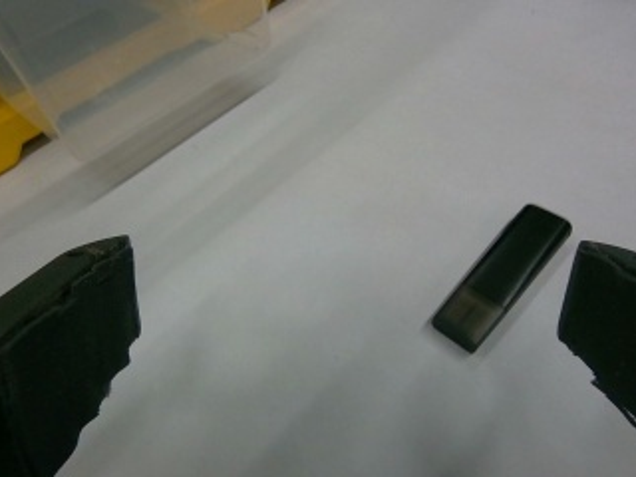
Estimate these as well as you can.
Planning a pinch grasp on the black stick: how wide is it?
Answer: about 1.6 cm
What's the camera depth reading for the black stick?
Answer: about 14.4 cm
